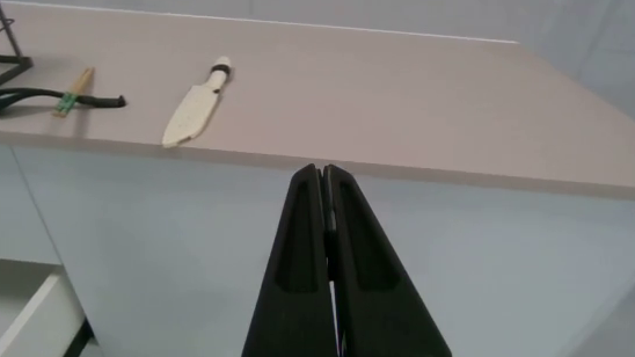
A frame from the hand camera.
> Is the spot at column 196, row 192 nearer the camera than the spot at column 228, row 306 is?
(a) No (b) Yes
b
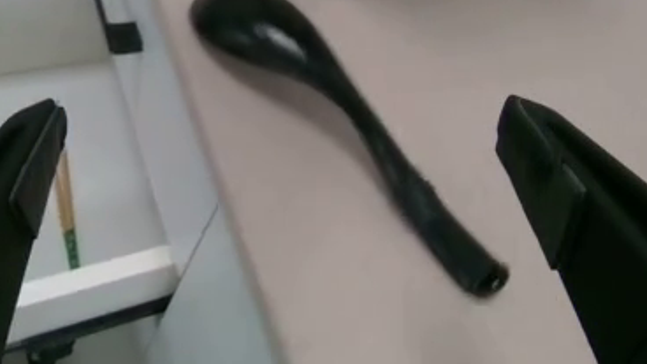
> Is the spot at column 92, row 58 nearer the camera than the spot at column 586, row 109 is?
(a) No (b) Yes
a
